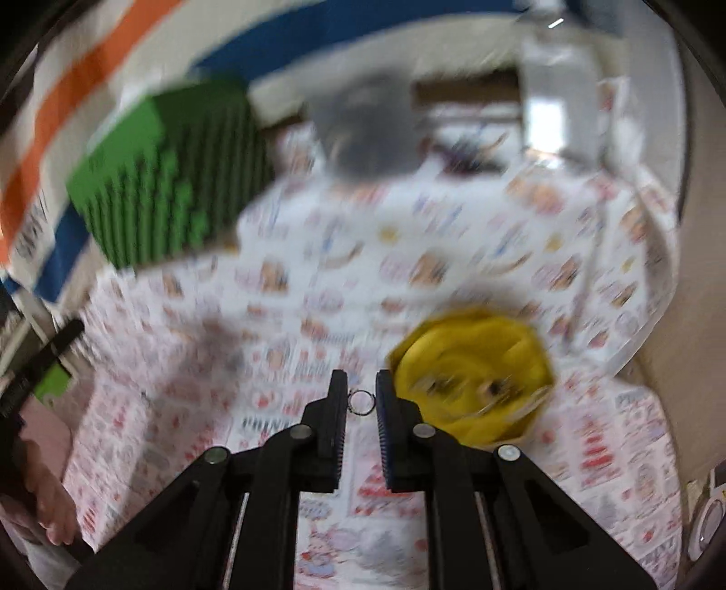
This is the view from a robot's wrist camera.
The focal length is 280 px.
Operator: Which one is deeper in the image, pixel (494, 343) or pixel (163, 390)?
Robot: pixel (163, 390)
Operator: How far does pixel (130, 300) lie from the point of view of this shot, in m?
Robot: about 0.282 m
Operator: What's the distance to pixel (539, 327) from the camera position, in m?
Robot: about 0.236 m
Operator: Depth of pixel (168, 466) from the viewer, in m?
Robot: about 0.194 m
